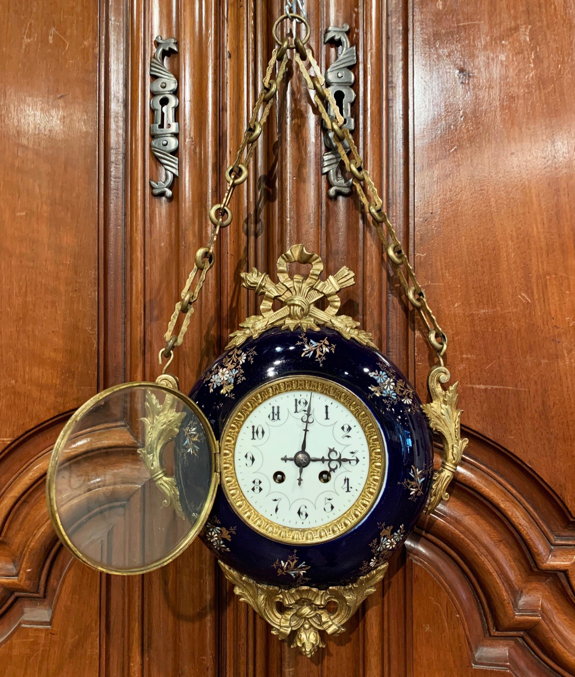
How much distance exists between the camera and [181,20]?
2.16 ft

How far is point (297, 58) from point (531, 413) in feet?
1.53

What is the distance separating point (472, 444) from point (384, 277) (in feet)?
0.71

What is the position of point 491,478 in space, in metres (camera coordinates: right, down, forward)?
(0.23, 0.16, 0.62)

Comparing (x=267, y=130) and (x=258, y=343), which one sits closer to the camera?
(x=258, y=343)

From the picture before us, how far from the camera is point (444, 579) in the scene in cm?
63

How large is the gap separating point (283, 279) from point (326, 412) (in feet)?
0.48

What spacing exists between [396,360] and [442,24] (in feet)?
1.30

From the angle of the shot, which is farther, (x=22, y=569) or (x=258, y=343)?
(x=22, y=569)

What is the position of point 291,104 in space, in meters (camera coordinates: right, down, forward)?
(0.00, -0.27, 0.65)

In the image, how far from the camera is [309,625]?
57cm

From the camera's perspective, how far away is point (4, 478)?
0.67 m

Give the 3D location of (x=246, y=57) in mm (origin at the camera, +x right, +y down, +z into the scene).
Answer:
(-48, -332, 659)

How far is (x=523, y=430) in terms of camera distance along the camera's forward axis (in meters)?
0.62

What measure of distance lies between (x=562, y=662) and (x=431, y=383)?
0.33 m

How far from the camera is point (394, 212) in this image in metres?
0.65

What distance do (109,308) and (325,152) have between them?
31 centimetres

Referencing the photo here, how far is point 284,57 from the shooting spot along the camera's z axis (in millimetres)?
626

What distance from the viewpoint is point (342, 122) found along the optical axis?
59 centimetres

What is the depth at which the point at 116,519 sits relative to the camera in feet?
1.63

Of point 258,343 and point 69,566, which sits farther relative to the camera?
point 69,566
